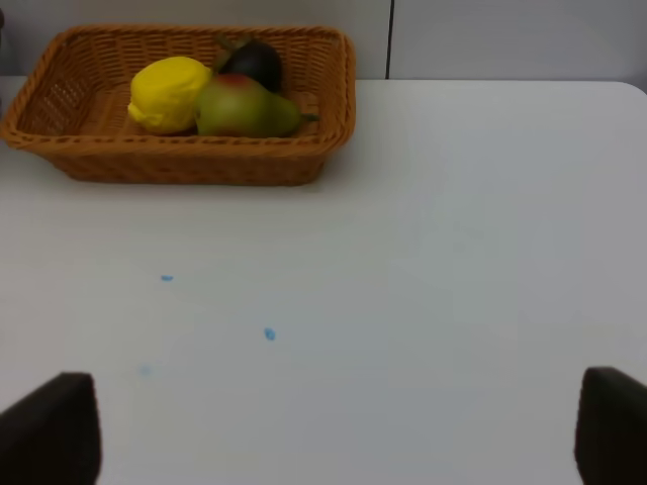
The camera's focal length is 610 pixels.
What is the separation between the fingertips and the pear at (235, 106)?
422 mm
